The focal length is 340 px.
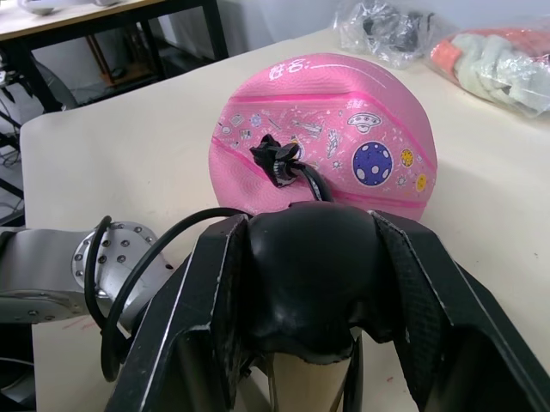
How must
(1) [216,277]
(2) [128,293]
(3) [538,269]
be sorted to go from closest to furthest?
(1) [216,277]
(2) [128,293]
(3) [538,269]

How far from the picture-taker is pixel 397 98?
22.4 centimetres

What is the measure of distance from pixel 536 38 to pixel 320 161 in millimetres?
482

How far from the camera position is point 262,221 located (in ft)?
0.288

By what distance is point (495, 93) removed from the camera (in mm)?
453

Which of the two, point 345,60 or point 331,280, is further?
point 345,60

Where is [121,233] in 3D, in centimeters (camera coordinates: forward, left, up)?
(23.8, 11.0, -2.3)

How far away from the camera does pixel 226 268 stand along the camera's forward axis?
0.222ft

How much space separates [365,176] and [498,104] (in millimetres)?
380

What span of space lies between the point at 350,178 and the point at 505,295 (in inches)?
6.86

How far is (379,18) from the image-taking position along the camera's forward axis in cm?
63.9

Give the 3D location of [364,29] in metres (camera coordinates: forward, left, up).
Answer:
(0.666, -0.179, 0.347)

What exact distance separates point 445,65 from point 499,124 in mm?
154

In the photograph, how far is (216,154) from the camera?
0.278 metres

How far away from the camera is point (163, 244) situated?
0.670 feet

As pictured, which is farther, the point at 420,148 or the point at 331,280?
the point at 420,148

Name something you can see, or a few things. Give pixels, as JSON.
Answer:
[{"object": "needle", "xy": [277, 160]}]

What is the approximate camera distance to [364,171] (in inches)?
8.09
